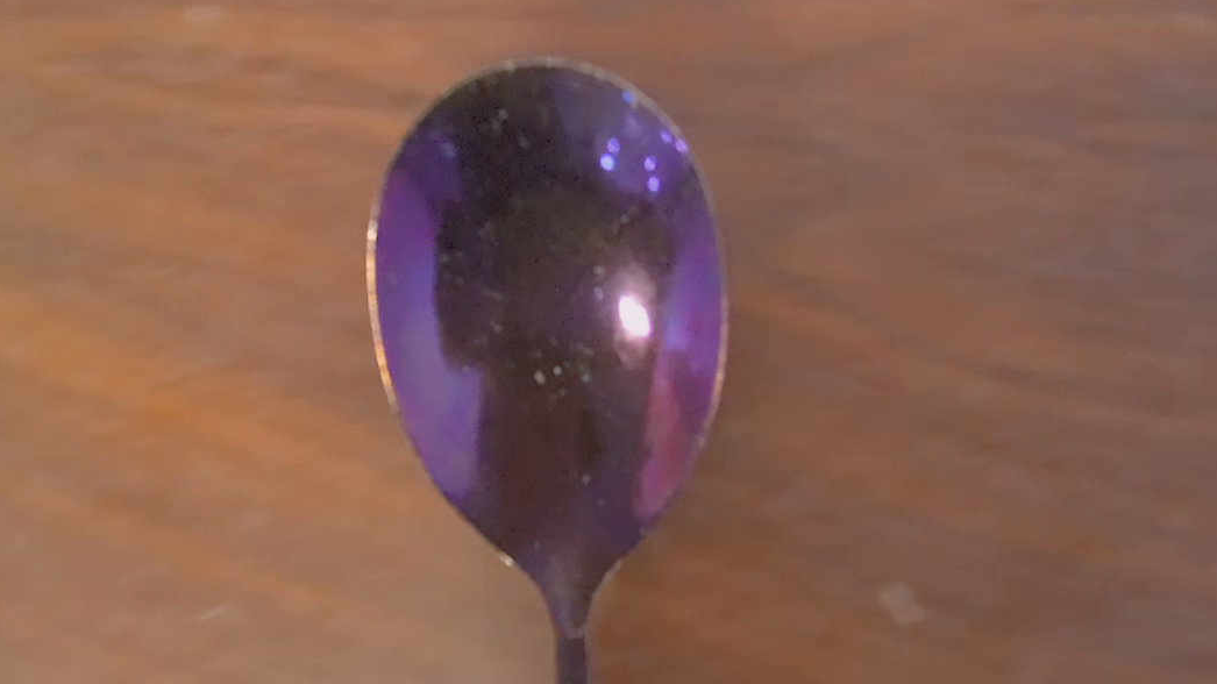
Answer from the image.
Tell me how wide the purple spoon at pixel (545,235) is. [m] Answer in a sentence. The purple spoon at pixel (545,235) measures 0.034 m across.
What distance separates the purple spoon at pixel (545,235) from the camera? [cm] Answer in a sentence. The range from the camera to the purple spoon at pixel (545,235) is 8.1 cm.
